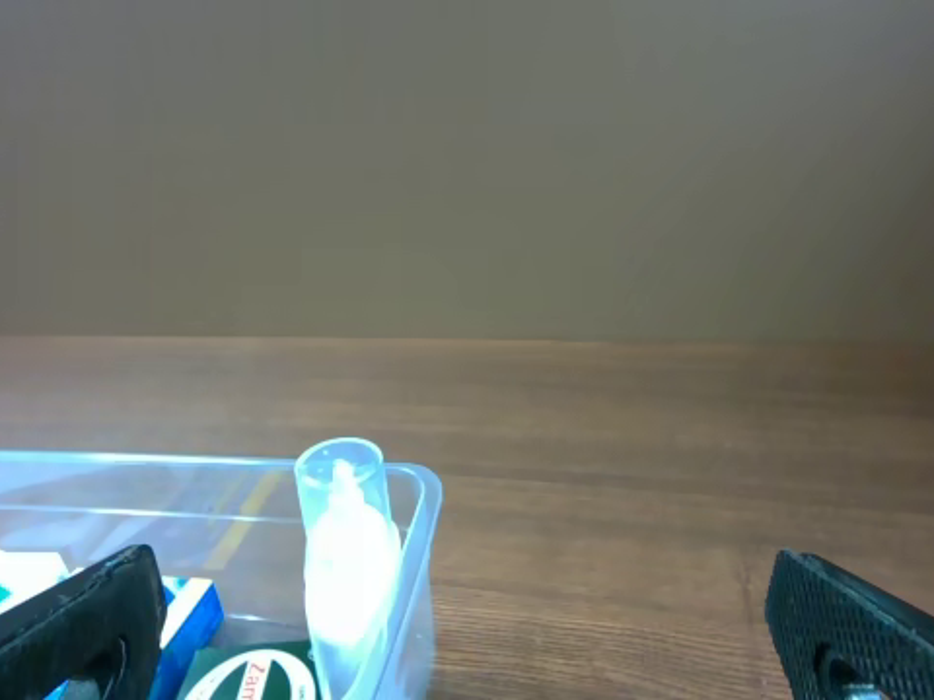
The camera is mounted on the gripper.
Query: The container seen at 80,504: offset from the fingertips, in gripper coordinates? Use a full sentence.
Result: You'd move 8.1 inches to the left, 5.2 inches down and 7.2 inches forward.
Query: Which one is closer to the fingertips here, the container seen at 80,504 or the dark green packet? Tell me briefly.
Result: The nearer one: the dark green packet.
